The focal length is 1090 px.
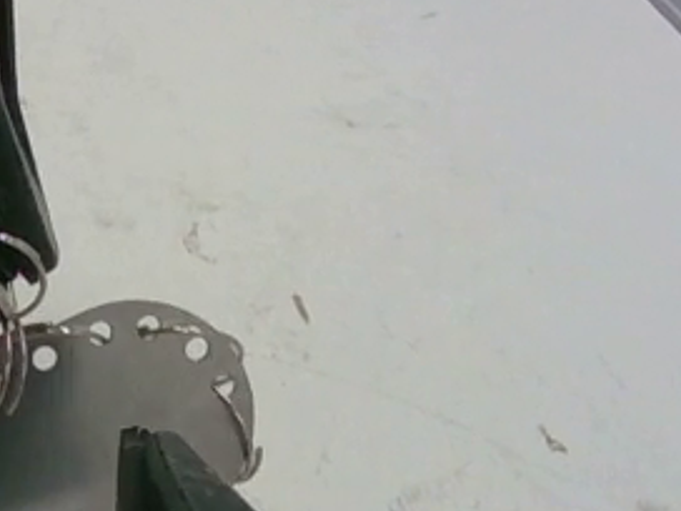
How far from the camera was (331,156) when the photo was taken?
446 millimetres

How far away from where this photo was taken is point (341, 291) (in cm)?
38.7

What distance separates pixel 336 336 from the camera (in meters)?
0.368

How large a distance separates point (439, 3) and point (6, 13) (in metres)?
0.448

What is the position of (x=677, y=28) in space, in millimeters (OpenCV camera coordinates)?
(199, -138, 751)

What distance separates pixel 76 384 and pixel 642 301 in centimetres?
33.5

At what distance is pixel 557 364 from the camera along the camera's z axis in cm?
41.2

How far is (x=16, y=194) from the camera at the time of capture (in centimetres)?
15.2

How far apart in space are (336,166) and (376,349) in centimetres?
9.6

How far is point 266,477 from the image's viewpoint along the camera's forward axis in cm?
30.9

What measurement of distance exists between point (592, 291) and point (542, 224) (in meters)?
0.037

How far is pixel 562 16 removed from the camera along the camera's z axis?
2.131ft

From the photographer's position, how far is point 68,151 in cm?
37.4

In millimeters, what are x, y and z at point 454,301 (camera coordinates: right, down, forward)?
(38, 17, 412)

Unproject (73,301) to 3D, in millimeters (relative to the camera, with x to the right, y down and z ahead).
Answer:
(-80, 14, 322)

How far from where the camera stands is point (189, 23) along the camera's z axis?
18.58 inches
